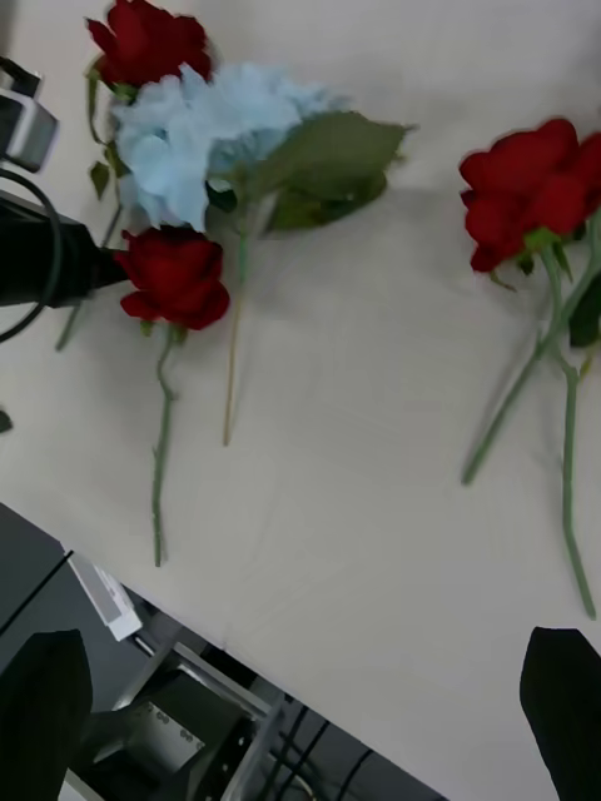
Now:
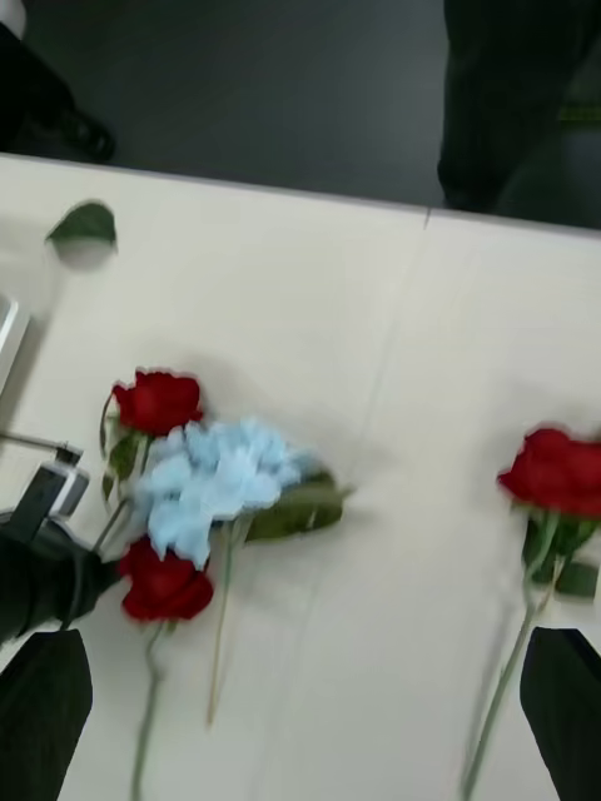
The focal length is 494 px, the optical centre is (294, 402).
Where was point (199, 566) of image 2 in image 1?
[197, 227]
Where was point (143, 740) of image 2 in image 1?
[160, 459]
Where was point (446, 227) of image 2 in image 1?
out of view
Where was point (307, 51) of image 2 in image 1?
out of view
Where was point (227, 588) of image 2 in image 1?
[244, 296]
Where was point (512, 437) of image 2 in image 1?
out of view
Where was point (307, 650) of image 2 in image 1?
[336, 360]
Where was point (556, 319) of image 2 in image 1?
out of view
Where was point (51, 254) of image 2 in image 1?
out of view
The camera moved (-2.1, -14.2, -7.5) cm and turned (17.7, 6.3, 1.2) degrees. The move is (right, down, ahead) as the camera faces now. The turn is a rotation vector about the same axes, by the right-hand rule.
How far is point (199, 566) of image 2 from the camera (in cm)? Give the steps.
Match in image 1: (197, 227)
Lens distortion: small
Without the rotation = (197, 227) rotated by (-17.7, -6.3, -1.2) degrees = (144, 387)
Disparity in y = 387 − 566 = -179 px
Pixels from centre = 387 − 402 = -15 px
Depth = (focal length × move down − pixels from centre × move ahead) / disparity = (494 × (-14.2) − (-15) × (-7.5)) / (-179) = (-7014.8 − 112.5) / (-179) = -7127.3 / (-179) = 39.8 cm
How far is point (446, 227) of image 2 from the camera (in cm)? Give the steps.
Match in image 1: out of view, so can't triangulate
Estimated depth ≈ 47.8 cm
